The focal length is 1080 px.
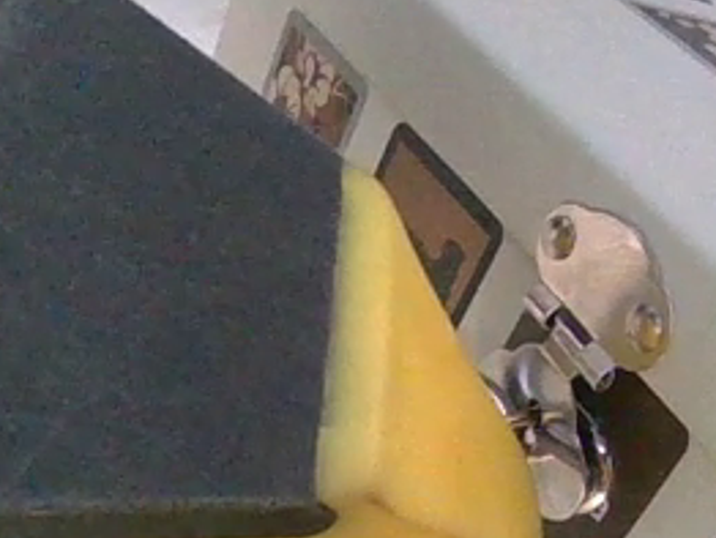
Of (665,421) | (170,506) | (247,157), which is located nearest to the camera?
(170,506)

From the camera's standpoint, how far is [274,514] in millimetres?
69

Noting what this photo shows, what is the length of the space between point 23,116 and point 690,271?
6.5cm

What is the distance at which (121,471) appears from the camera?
6.5 cm

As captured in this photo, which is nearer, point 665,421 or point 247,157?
point 247,157

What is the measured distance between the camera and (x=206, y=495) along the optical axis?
6.6cm

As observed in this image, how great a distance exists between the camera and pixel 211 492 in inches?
2.62

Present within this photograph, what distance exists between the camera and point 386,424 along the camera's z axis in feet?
0.256

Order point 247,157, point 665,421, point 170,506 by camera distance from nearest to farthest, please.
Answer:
point 170,506 → point 247,157 → point 665,421

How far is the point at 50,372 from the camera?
0.218 feet

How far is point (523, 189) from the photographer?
129mm

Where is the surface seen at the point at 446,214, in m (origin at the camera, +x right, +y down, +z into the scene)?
(0.011, -0.007, 0.141)

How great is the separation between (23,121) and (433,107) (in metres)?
0.074

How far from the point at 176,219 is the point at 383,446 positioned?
0.074 feet

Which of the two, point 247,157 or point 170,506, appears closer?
point 170,506

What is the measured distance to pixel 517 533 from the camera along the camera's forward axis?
9.2cm

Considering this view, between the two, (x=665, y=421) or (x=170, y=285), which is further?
(x=665, y=421)

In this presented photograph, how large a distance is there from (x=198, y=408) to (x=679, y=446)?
58 millimetres

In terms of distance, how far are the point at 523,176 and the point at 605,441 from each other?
3.3cm

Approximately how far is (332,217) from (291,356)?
1.6 cm

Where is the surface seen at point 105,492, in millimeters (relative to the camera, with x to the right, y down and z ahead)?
(-15, 13, 63)

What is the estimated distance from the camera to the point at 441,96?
14.2 centimetres

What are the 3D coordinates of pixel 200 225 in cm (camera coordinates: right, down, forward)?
(-1.2, -0.3, 8.1)
